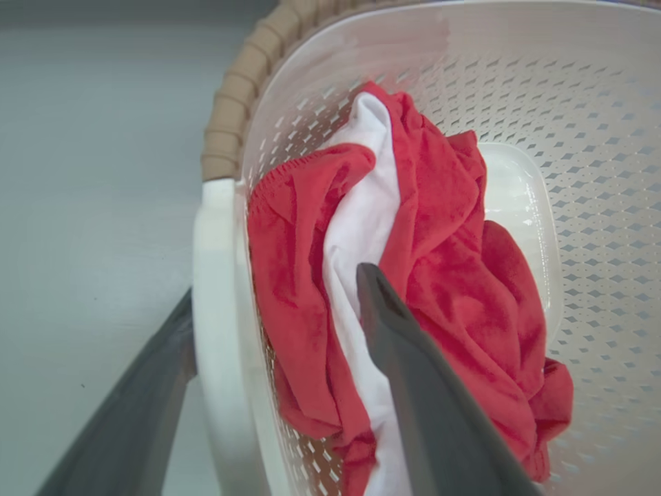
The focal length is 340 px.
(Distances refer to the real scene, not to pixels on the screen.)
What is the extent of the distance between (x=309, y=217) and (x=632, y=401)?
24.8cm

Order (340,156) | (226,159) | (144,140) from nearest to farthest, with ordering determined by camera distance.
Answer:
(226,159)
(340,156)
(144,140)

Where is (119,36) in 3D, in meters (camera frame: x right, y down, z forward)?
(-0.140, -0.142, 0.209)

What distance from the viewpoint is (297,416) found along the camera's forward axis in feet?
0.469

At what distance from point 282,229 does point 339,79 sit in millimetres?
67

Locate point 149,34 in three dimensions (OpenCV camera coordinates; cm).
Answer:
(-12.2, -14.6, 21.6)

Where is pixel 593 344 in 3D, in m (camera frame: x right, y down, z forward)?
(0.191, 0.070, 0.258)

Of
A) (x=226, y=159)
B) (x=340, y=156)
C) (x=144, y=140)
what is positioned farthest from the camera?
(x=144, y=140)

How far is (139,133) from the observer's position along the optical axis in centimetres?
21.2

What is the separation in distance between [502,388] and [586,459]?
0.116 metres

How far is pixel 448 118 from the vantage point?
0.211 metres

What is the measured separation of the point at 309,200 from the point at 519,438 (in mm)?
132

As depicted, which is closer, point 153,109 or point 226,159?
point 226,159

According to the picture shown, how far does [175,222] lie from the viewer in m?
0.216

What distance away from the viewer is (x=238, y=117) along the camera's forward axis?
0.321 ft

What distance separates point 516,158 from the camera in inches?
10.41

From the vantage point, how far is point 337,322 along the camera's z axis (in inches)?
5.56

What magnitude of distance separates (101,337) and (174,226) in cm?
8.5

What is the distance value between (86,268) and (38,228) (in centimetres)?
3.8

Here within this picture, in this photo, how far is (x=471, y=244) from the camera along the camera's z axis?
17.4 centimetres

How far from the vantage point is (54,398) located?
7.12 inches

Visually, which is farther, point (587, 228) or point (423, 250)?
point (587, 228)

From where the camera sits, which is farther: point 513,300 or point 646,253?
point 646,253
